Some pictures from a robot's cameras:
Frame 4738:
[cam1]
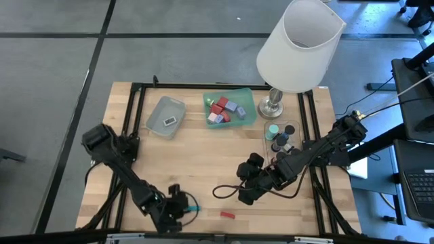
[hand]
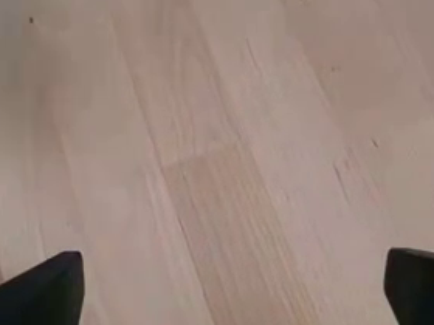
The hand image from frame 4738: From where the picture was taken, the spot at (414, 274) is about 96 mm away.
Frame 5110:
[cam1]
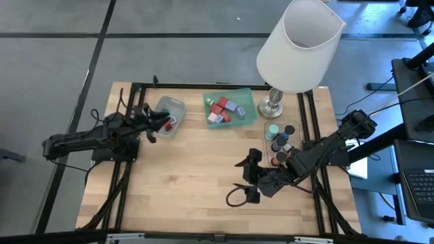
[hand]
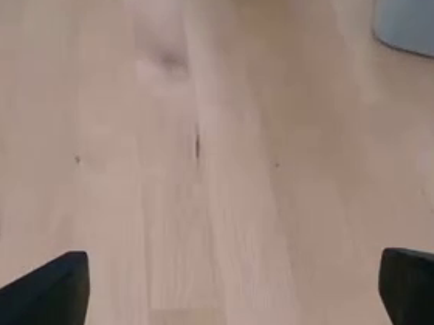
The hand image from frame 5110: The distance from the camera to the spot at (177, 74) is 417 mm.
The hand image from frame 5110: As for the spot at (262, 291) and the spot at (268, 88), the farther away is the spot at (268, 88).
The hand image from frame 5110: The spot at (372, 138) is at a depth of 403 mm.
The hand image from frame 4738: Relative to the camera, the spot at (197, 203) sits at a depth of 254 mm.
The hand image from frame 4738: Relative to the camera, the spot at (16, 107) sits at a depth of 277 mm.
